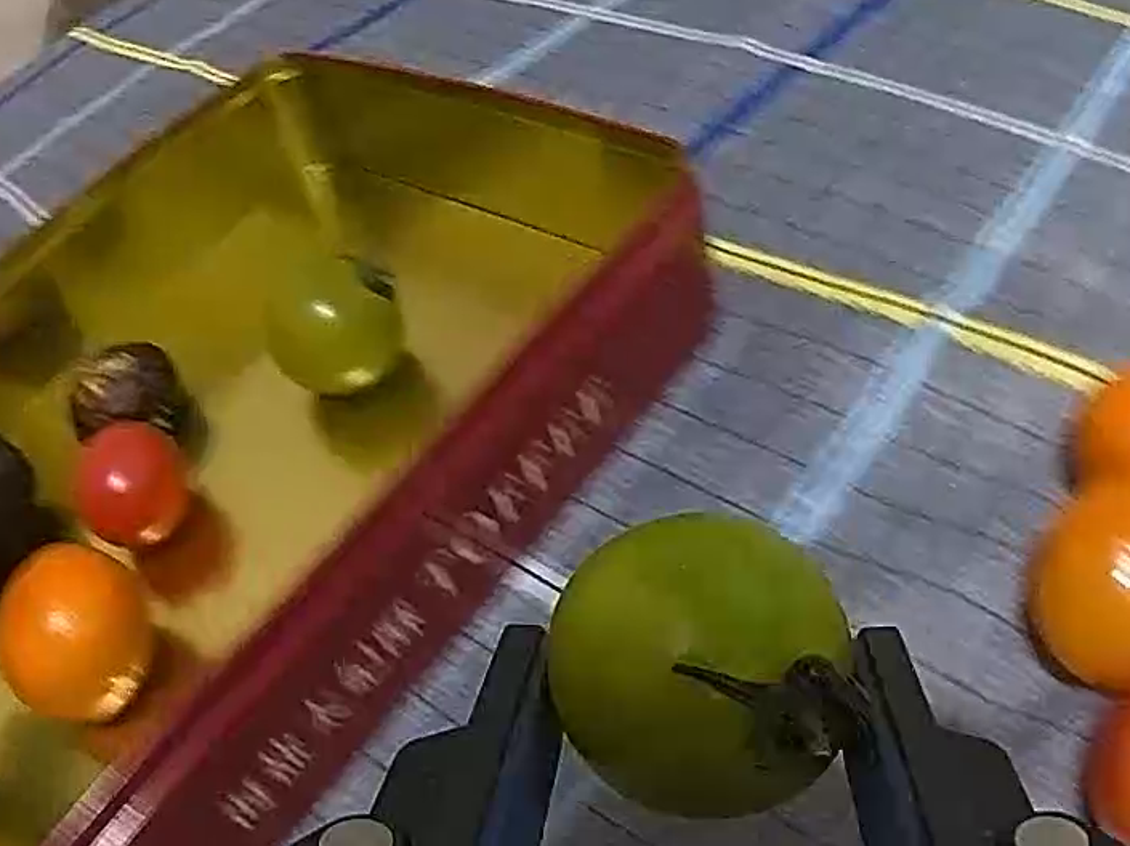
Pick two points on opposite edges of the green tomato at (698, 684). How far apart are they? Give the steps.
True size ≈ 3.4 cm
Edge pixels: (698, 513), (698, 816)
Size in the image = 816 − 513 = 303 px
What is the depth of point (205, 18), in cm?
45.9
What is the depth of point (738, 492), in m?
0.220
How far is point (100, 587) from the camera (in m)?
0.180
